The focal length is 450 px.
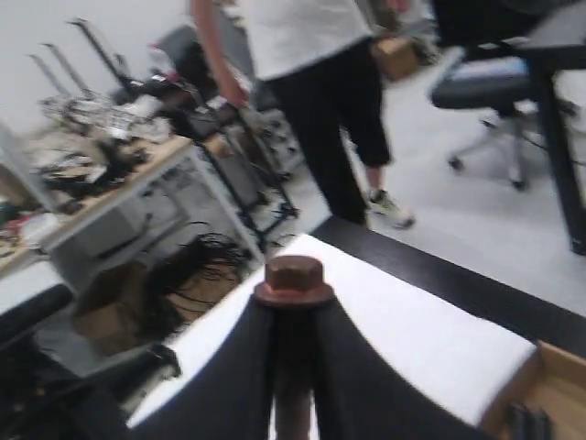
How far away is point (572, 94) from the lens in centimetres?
218.3

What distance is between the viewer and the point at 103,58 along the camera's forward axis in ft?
6.242

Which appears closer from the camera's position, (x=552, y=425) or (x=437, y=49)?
(x=552, y=425)

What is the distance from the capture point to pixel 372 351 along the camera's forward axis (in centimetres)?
8.7

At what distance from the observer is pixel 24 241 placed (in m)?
1.627

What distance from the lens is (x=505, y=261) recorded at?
5.201 feet

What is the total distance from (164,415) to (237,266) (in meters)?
2.121

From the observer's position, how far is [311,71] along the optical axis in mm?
1408

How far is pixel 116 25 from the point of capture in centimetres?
359.1

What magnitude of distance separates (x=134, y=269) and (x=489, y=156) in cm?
178.8

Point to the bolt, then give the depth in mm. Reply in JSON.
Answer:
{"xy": [293, 276], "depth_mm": 110}

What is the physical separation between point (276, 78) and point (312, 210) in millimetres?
1068

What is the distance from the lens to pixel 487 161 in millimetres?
2084

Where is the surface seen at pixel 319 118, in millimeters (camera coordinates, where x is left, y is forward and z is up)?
(-82, 1491, 265)

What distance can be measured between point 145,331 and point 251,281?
142.6cm

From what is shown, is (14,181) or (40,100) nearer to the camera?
(14,181)

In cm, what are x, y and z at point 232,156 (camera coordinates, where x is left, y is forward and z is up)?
(34.8, 250.8, 23.7)

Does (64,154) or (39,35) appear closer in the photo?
(64,154)
